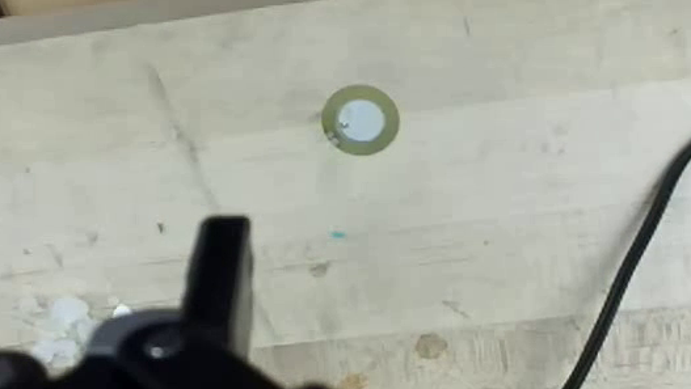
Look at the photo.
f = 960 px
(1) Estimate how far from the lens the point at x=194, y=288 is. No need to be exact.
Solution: Approximately 5 in.
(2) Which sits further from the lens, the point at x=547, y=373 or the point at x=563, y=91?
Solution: The point at x=547, y=373 is further away.
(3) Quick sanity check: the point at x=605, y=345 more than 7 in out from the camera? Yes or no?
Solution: yes
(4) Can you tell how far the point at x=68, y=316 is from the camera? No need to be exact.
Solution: The point at x=68, y=316 sits about 15 in away.
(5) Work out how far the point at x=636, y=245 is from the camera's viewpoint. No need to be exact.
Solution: Estimated at 13 in.
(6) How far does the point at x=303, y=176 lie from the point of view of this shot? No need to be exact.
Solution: Its depth is about 14 in.
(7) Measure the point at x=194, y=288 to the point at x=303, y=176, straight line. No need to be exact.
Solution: About 8 in.
